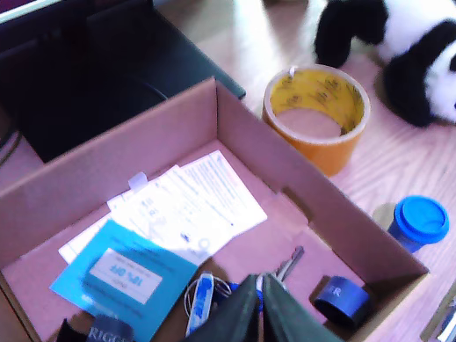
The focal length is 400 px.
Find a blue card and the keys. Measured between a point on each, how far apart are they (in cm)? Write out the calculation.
Blue card: pixel (121, 274), depth ≈ 27.5 cm
Keys: pixel (204, 297), depth ≈ 25.8 cm
Gap in the image plane ≈ 6.0 cm
Depth gap = 27.5 − 25.8 = 1.7 cm
Straight-line distance = √(gap in the image plane² + depth gap²) = √(6.0² + 1.7²) = 6.2 cm
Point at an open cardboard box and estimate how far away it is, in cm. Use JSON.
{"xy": [328, 204], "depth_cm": 27.1}
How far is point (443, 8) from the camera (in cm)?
36.3
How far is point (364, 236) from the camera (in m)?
0.256
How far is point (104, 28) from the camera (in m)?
0.403
